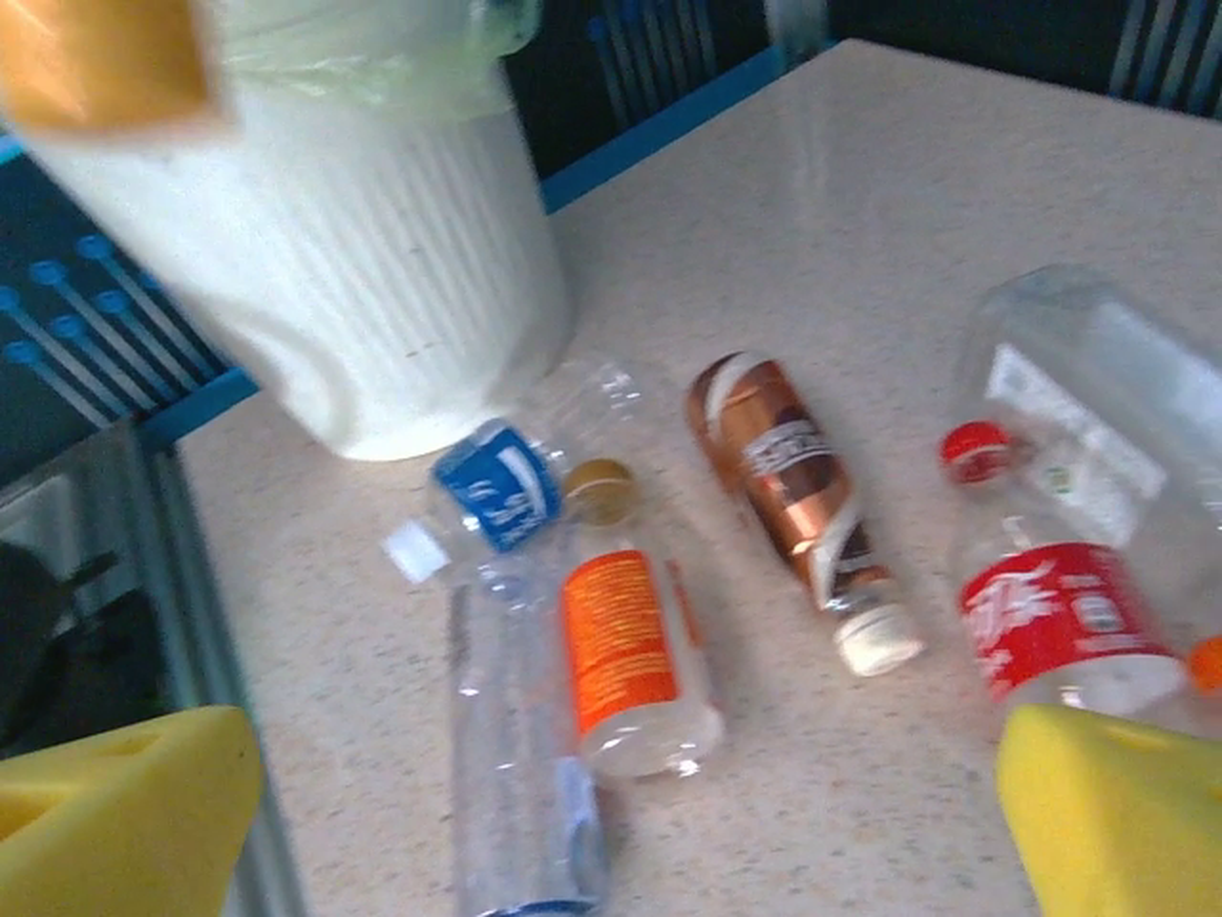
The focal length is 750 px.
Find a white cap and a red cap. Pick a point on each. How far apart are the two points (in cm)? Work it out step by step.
White cap: at (879, 642), depth ≈ 30.3 cm
Red cap: at (976, 453), depth ≈ 33.3 cm
Gap in the image plane ≈ 9.5 cm
Depth gap = 33.3 - 30.3 = 3.0 cm
Straight-line distance = √(gap in the image plane² + depth gap²) = √(9.5² + 3.0²) = 10.0 cm
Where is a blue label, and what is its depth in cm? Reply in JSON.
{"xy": [579, 810], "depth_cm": 29.6}
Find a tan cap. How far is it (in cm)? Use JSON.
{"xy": [602, 491], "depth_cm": 37.6}
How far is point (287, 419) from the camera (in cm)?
55.5
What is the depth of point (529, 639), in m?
0.349
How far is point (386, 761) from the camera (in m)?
0.357
